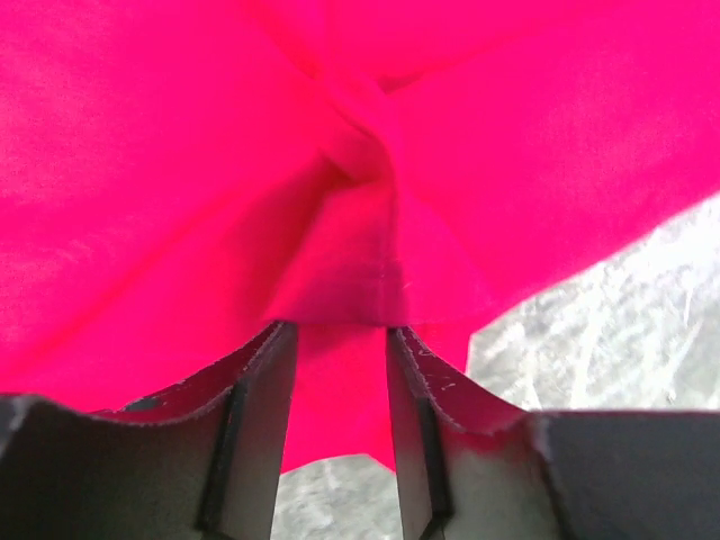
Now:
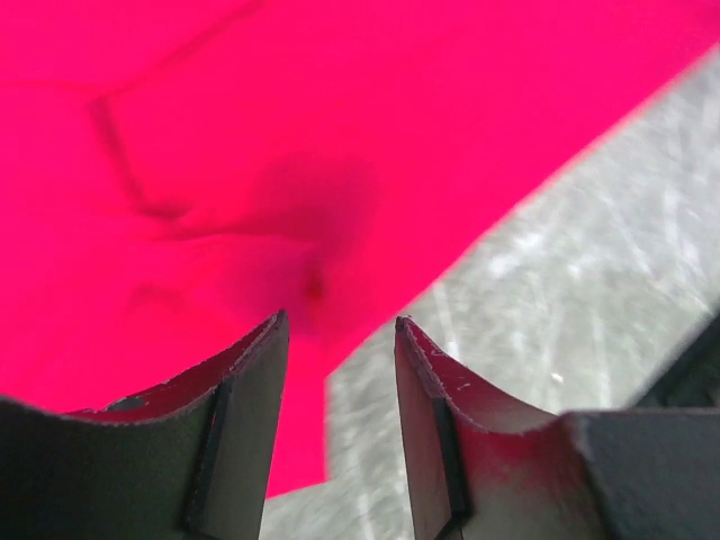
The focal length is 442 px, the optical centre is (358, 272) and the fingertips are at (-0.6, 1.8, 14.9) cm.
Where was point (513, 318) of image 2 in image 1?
[655, 320]
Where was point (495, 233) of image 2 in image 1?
[676, 221]
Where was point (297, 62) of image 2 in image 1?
out of view
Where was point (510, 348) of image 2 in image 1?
[641, 351]
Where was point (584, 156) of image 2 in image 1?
out of view
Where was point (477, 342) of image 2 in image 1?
[614, 337]
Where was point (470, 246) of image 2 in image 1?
[649, 229]
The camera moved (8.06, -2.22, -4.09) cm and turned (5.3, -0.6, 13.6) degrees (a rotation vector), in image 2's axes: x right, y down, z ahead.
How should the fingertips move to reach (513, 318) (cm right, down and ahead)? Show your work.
Match in image 1: (655, 320)
Lens distortion: small
With the camera's turn undone = (655, 320) rotated by (-5.3, 0.6, -13.6) degrees = (672, 289)
Parallax in x = 672 − 513 = 159 px
Pixels from centre = 672 − 358 = 314 px
Depth = (focal length × move right − pixels from centre × move ahead) ÷ parallax = (442 × 8.06 − 314 × (-4.09)) ÷ 159 = (3562.52 − (-1284.26)) ÷ 159 = 4846.78 ÷ 159 = 30.5 cm
Right of the camera = (x − centre x) × depth ÷ focal length = (513 − 358) × 30.5 ÷ 442 = 10.7 cm
Down from the camera = (y − centre y) × depth ÷ focal length = (318 − 272) × 30.5 ÷ 442 = 3.2 cm
From the fingertips = (right, down, depth) − fingertips = (10.7, 3.2, 30.5) − (-0.6, 1.8, 14.9) = (11.3, 1.4, 15.6) cm
Between the fingers? no
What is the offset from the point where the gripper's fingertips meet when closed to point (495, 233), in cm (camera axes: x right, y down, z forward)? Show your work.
Match in image 1: (676, 221)
Lens distortion: small
With the camera's turn undone = (676, 221) rotated by (-5.3, 0.6, -13.6) degrees = (662, 188)
Parallax in x = 662 − 495 = 167 px
Pixels from centre = 662 − 358 = 304 px
Depth = (focal length × move right − pixels from centre × move ahead) ÷ parallax = (442 × 8.06 − 304 × (-4.09)) ÷ 167 = (3562.52 − (-1243.36)) ÷ 167 = 4805.88 ÷ 167 = 28.8 cm
Right of the camera = (x − centre x) × depth ÷ focal length = (495 − 358) × 28.8 ÷ 442 = 8.9 cm
Down from the camera = (y − centre y) × depth ÷ focal length = (233 − 272) × 28.8 ÷ 442 = -2.5 cm
From the fingertips = (right, down, depth) − fingertips = (8.9, -2.5, 28.8) − (-0.6, 1.8, 14.9) = (9.5, -4.3, 13.9) cm
Between the fingers? no
